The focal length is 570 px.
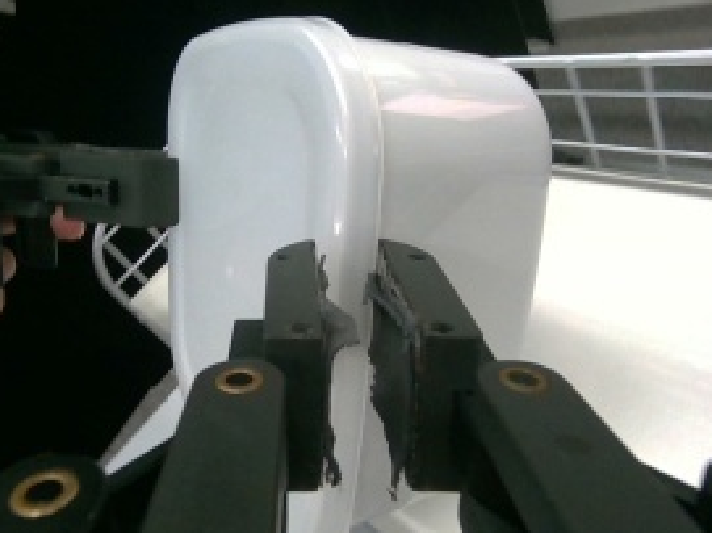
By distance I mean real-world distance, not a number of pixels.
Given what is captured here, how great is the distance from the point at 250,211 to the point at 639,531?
13.8 centimetres

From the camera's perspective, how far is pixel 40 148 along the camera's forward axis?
0.203 m

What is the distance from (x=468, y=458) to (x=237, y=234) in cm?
11.9

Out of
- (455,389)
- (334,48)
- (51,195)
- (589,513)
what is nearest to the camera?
(589,513)

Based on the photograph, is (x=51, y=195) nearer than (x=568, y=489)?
No

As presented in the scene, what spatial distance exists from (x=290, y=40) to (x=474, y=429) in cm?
10.4

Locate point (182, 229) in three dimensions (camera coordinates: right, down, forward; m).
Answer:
(-0.063, -0.013, 0.200)

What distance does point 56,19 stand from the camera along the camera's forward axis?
0.810 meters

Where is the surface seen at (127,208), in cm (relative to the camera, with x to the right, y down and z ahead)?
(-7.6, -1.9, 18.1)

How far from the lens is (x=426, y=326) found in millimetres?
79

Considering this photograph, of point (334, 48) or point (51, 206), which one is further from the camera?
point (51, 206)

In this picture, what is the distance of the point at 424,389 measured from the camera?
78mm

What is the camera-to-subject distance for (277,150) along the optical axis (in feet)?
0.518

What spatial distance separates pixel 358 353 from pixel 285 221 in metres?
0.057

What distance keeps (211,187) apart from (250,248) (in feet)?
0.091

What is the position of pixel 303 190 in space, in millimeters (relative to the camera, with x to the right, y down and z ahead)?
(-14, -20, 146)

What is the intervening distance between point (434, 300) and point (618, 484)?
1.43 inches

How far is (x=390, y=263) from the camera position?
4.01 inches

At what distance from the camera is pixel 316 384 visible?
0.246 ft

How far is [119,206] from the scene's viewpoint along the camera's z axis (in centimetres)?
18.1

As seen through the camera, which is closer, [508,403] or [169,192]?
[508,403]

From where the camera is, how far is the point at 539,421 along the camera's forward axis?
0.217 feet

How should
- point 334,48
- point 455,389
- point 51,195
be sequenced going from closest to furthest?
point 455,389 → point 334,48 → point 51,195
